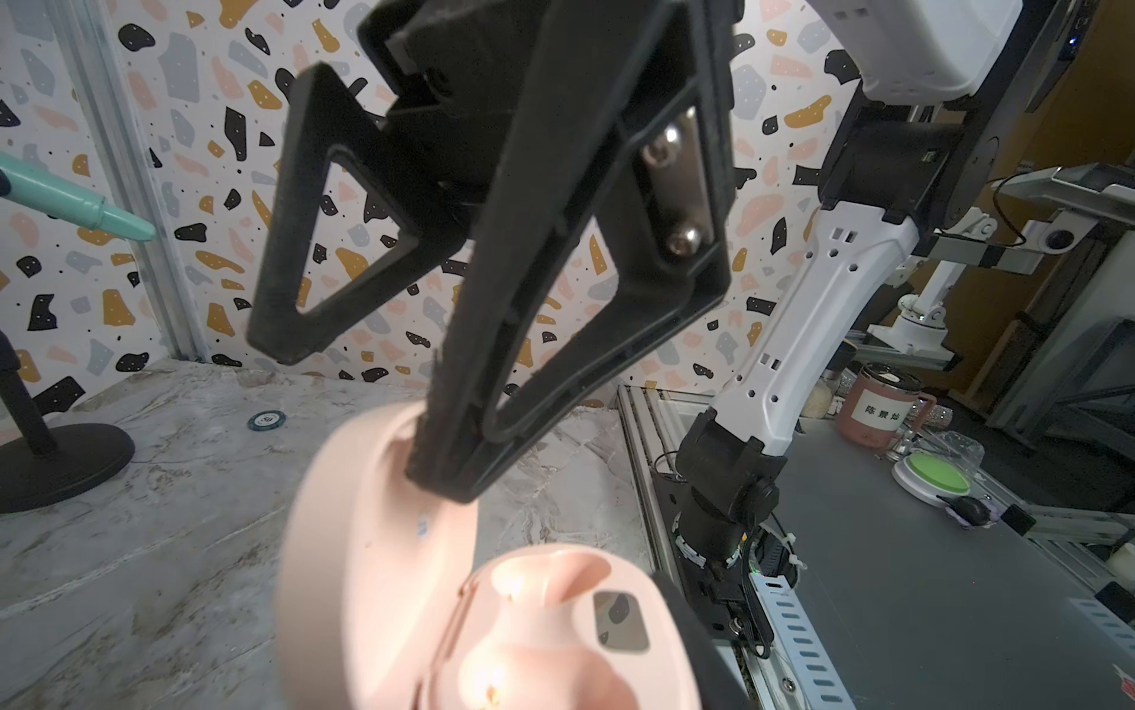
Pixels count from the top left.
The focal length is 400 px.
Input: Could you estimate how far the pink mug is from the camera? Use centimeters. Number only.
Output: 62
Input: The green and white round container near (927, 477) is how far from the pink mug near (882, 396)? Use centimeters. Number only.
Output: 12
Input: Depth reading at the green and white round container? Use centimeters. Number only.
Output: 56
